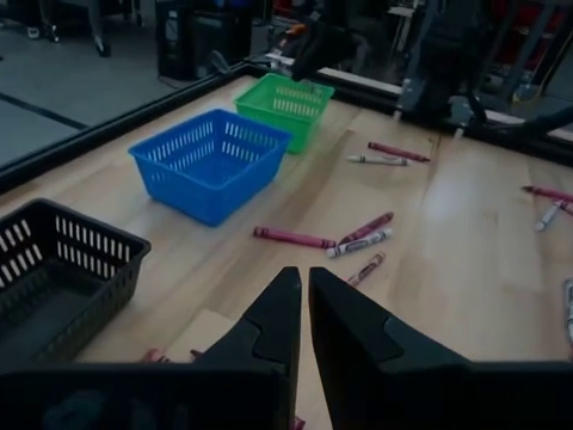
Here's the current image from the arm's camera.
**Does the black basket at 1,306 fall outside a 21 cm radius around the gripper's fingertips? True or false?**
true

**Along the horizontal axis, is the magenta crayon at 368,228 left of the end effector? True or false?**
false

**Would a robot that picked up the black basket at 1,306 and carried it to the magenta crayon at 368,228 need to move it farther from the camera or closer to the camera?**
farther

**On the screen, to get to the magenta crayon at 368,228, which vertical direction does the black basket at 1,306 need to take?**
up

